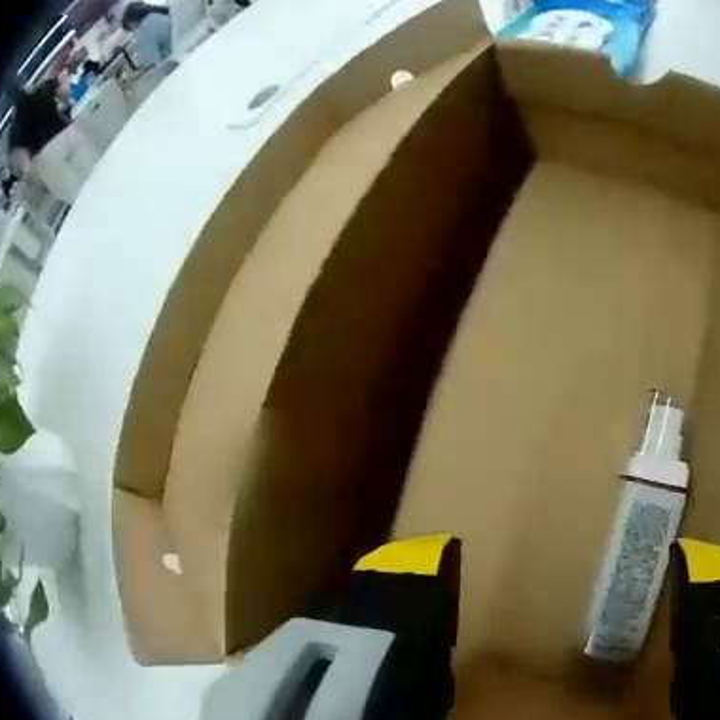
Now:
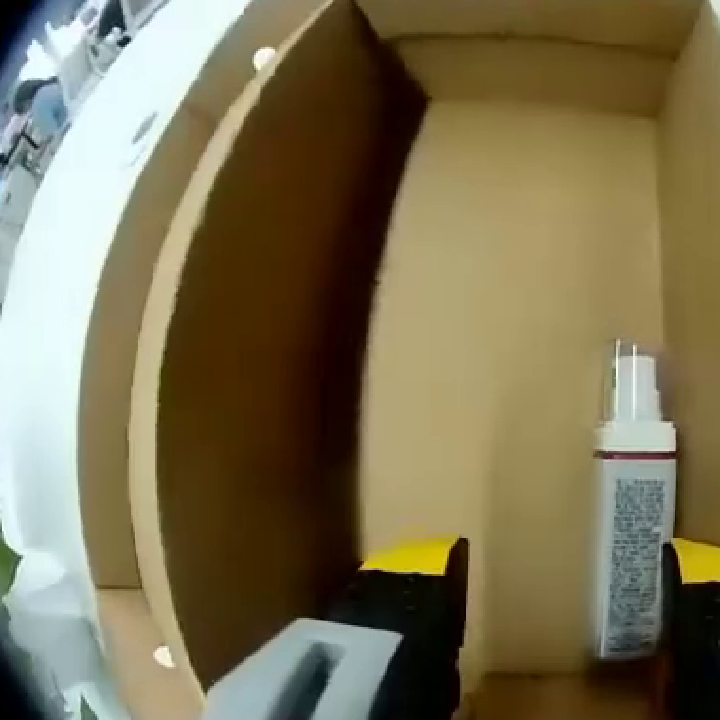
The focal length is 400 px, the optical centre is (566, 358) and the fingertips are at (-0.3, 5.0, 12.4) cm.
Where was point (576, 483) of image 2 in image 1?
[600, 499]
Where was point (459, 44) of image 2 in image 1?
[571, 116]
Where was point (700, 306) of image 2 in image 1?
out of view
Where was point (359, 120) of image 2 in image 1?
[479, 163]
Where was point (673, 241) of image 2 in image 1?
[716, 321]
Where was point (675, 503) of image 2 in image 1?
[677, 529]
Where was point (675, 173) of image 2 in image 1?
out of view
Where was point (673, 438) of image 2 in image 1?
[686, 477]
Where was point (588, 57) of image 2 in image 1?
[675, 151]
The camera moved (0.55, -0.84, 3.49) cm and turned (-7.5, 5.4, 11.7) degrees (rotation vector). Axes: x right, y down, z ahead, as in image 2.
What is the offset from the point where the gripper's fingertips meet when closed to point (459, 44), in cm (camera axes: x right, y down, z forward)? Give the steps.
Match in image 1: (571, 116)
Lens distortion: too large to triangulate
Depth ≈ 13.8 cm
Right of the camera ≈ -5.0 cm
Down from the camera ≈ -14.6 cm
Offset = (right, down, depth) − fingertips = (-5.0, -14.6, 13.8) − (-0.3, 5.0, 12.4) = (-4.7, -19.6, 1.4) cm
Would closing now pinch that exact spot? no
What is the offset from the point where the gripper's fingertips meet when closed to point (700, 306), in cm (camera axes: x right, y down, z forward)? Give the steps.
Match in image 1: out of view, so can't triangulate
Depth ≈ 13.2 cm
Right of the camera ≈ 4.6 cm
Down from the camera ≈ -1.8 cm
Offset = (right, down, depth) − fingertips = (4.6, -1.8, 13.2) − (-0.3, 5.0, 12.4) = (4.9, -6.8, 0.8) cm
Would closing now pinch that exact spot? no
